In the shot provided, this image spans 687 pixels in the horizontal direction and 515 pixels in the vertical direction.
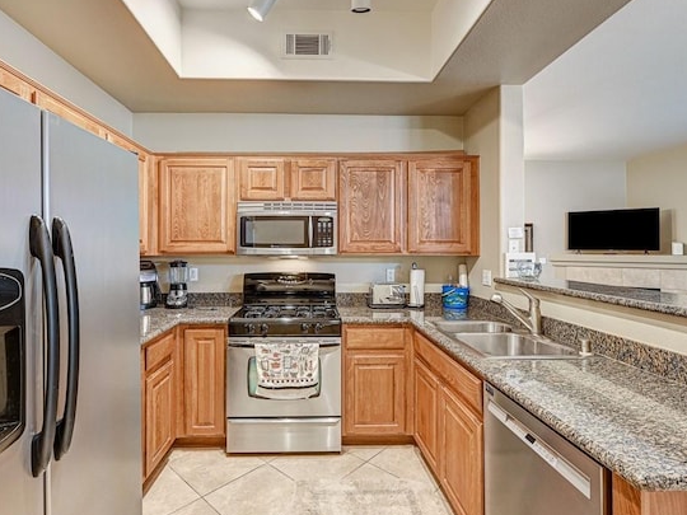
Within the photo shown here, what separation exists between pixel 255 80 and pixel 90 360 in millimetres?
2078

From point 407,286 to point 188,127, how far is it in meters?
2.27

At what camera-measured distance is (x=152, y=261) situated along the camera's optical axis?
3.23 metres

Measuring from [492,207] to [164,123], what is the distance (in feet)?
8.91

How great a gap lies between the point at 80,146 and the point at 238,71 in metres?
1.72

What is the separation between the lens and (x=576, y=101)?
4.05 meters

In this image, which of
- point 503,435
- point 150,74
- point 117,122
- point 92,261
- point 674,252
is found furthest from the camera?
point 674,252

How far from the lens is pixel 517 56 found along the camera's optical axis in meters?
2.37

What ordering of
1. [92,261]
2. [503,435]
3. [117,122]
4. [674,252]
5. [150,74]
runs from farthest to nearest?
[674,252] → [117,122] → [150,74] → [503,435] → [92,261]

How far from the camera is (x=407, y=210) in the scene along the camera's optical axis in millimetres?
3142

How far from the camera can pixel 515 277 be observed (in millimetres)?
2748

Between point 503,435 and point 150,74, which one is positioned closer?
point 503,435

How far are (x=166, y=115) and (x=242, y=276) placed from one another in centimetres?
151

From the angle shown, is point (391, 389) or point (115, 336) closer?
point (115, 336)

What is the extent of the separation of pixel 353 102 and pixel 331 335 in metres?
1.78

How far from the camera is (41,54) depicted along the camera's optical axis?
2.01 metres

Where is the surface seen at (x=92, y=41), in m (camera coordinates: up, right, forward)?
(1.17, -1.35, 2.01)

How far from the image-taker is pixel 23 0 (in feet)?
5.48

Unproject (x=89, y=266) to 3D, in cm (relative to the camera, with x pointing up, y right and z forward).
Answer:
(-3, -76, 112)

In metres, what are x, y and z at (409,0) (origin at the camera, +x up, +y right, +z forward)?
(1.65, 0.41, 2.53)

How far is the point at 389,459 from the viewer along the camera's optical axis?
2.69 meters

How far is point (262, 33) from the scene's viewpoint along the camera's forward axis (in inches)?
100

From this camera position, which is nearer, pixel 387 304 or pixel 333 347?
pixel 333 347
